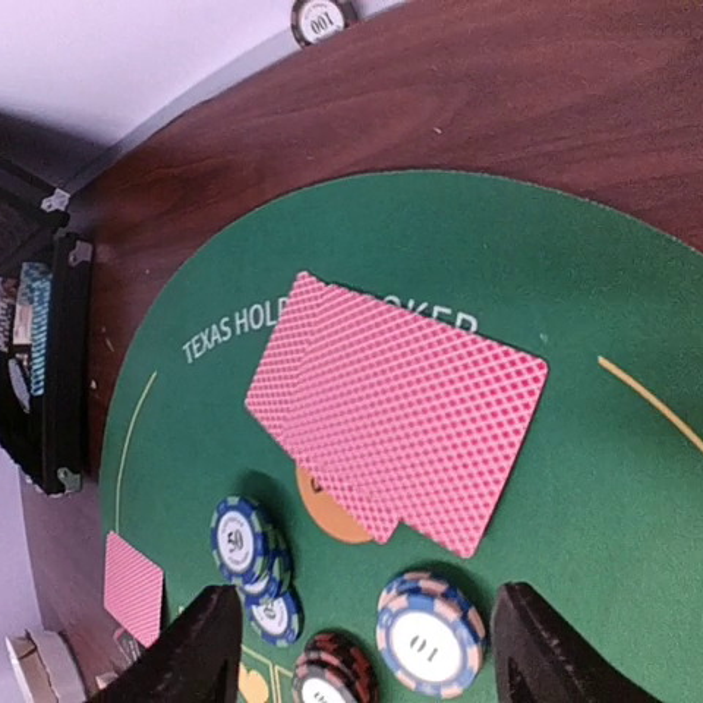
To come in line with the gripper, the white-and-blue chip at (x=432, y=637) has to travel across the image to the left.
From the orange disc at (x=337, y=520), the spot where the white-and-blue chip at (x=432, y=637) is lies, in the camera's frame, 1.2 inches right, 1.2 inches down and 1.4 inches back.
